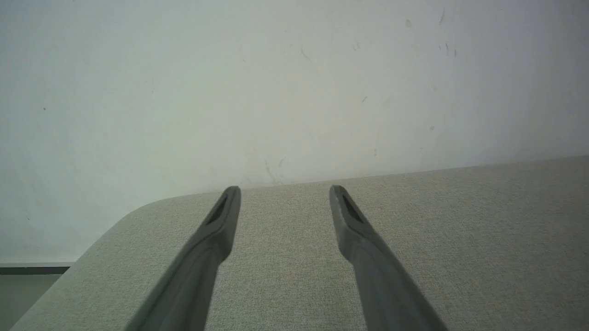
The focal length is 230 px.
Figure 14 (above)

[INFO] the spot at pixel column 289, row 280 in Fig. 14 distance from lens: 231 mm
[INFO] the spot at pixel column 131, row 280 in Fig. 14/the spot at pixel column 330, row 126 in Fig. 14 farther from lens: the spot at pixel column 330, row 126 in Fig. 14
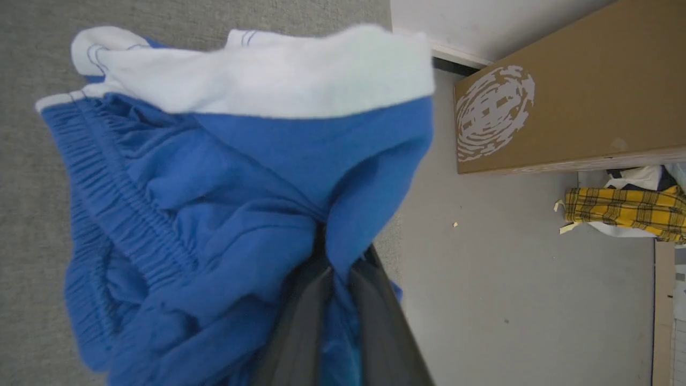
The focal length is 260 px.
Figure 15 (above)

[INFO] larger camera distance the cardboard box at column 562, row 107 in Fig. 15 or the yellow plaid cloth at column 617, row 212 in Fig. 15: the yellow plaid cloth
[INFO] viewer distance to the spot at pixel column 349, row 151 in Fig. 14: 548 mm
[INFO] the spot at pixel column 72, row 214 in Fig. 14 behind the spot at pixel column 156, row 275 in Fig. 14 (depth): 411 mm
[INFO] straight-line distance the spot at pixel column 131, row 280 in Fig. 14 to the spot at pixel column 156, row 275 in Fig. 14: 32 mm
